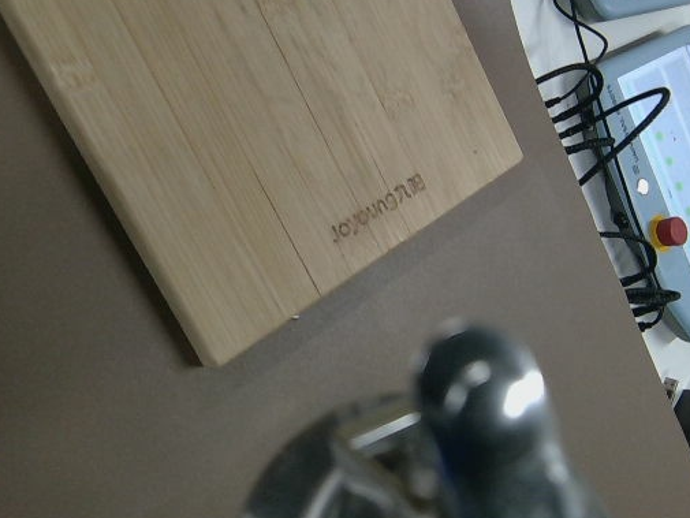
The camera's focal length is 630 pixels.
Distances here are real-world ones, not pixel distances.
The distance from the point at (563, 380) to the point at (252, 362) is 8.8 inches.
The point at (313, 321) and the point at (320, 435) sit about 4.7 inches from each other.
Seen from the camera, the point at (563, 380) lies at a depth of 16.7 inches.
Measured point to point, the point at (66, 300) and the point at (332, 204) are 5.3 inches apart.
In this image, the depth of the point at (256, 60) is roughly 12.2 inches.
